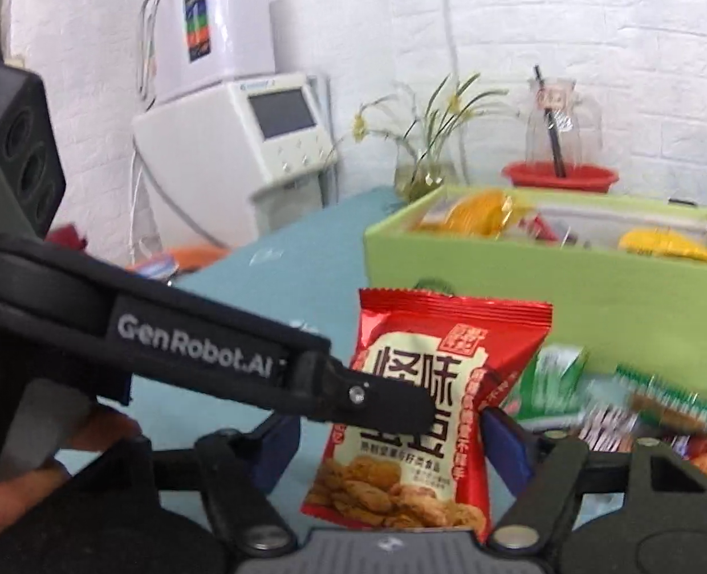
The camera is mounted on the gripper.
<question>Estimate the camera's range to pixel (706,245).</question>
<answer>Approximately 28.3 cm.</answer>
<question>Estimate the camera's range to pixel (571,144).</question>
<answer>Approximately 57.0 cm.</answer>
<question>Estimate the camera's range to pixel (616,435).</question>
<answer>Approximately 16.7 cm.</answer>
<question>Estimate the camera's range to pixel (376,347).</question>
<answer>Approximately 16.5 cm.</answer>
